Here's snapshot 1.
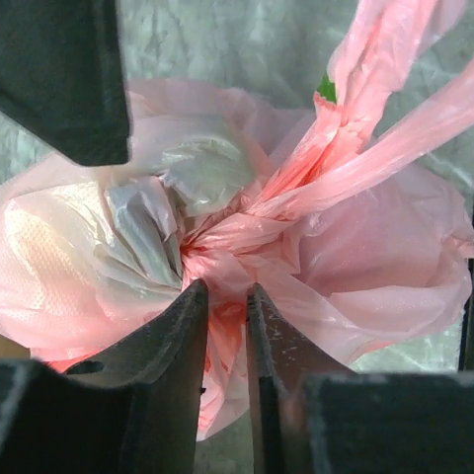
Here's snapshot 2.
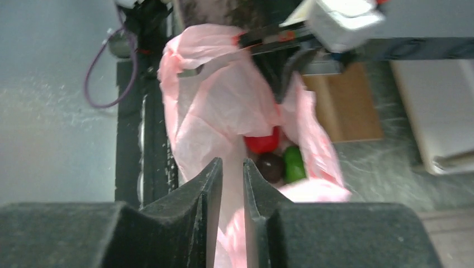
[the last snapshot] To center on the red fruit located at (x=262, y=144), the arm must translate right.
